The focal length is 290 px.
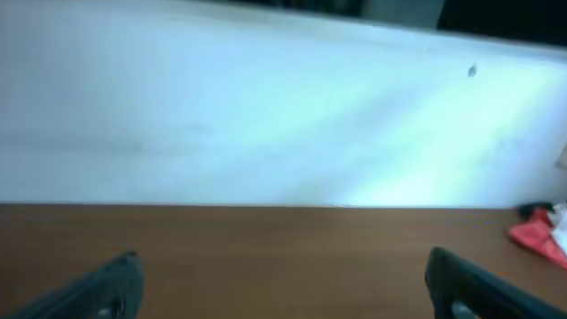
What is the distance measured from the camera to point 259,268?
1.588ft

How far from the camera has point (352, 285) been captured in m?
0.47

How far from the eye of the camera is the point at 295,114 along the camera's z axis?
56.5 cm

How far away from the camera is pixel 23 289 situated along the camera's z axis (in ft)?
1.32

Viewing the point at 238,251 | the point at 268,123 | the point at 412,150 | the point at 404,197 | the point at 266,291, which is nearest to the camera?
the point at 266,291

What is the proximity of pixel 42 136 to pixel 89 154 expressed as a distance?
0.08 metres

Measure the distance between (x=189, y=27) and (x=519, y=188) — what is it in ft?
2.84

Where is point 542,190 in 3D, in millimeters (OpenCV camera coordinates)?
(691, 82, 768)

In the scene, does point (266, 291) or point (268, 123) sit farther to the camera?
point (268, 123)

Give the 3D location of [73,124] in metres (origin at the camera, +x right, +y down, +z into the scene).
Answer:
(-0.368, -0.062, 0.515)

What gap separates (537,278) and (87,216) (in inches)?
33.48

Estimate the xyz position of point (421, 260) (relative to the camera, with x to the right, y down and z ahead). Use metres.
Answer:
(0.259, 0.190, 0.543)

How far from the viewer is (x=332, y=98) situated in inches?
22.09

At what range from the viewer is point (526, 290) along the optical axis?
50.6 centimetres

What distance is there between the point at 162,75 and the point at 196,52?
71mm

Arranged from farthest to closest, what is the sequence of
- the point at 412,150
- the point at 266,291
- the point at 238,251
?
the point at 412,150 > the point at 238,251 > the point at 266,291

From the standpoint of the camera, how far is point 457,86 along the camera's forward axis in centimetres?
58.8

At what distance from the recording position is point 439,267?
0.09 m

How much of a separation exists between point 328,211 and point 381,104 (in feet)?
0.83

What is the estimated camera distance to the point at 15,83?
474 mm

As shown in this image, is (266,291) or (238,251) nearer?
(266,291)

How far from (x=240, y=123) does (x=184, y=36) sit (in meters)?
0.17

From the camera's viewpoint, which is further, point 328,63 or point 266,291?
point 328,63
